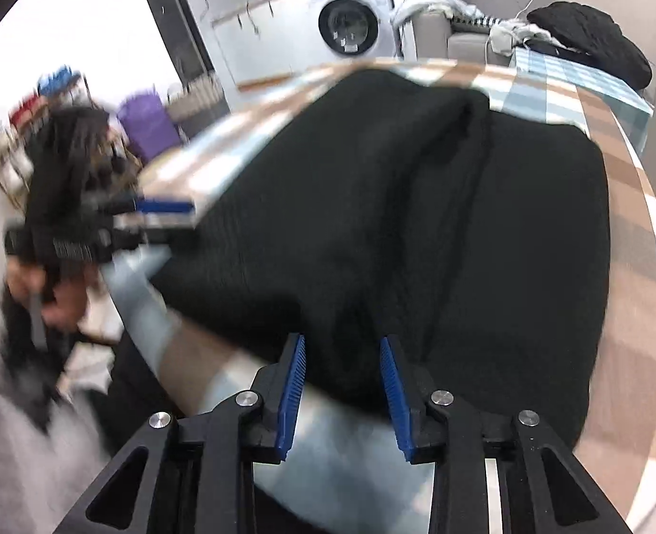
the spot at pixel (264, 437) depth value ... 6.8 centimeters
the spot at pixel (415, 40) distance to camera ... 144.9 centimeters
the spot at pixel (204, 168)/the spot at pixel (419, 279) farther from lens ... the spot at pixel (204, 168)
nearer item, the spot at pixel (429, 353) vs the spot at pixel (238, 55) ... the spot at pixel (429, 353)
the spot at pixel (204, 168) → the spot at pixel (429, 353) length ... 40.4 centimeters
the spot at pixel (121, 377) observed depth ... 19.8 centimeters
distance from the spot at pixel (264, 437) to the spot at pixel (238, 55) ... 331.3 centimeters
